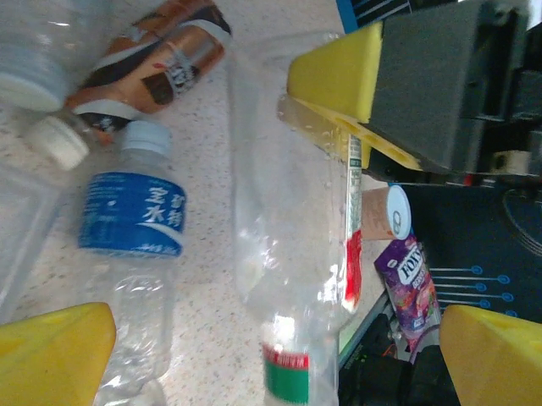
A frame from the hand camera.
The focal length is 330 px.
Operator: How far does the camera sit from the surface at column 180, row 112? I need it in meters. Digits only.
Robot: 0.290
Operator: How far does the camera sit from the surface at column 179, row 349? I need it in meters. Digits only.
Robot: 0.264
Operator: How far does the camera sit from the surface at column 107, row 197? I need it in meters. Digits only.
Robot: 0.190
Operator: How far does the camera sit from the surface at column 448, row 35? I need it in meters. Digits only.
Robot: 0.110
